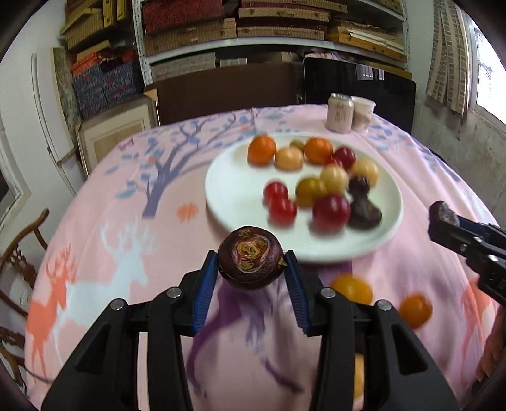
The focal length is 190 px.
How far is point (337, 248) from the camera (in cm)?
17.7
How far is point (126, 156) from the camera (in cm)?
40.7
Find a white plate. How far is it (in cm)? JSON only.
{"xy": [234, 184], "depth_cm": 26.2}
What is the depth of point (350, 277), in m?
0.135
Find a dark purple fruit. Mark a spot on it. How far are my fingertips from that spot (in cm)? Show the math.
Where the fingertips would meet: pixel (249, 259), depth ≈ 13.1 cm
Dark purple fruit: pixel (250, 256), depth ≈ 10.9 cm
Ahead = object depth - fingertip depth = 10.9 - 13.1 = -2.2 cm
Right of the fingertips ≈ 0.0 cm
Down from the fingertips ≈ -0.8 cm
Straight-line distance = √(ahead² + right² + down²) = √((-2.2)² + 0.0² + (-0.8)²) = 2.3 cm
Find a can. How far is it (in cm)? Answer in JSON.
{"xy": [340, 112], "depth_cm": 37.7}
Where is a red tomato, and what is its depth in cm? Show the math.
Pixel: (281, 209)
Edge pixels: (268, 208), (296, 214)
Apparent span = √((296 - 268)² + (214 - 208)²) = 29 px
Physical span ≈ 2.9 cm
Depth = focal length × physical span / apparent span = 190 × 2.9 / 29 = 19.0 cm
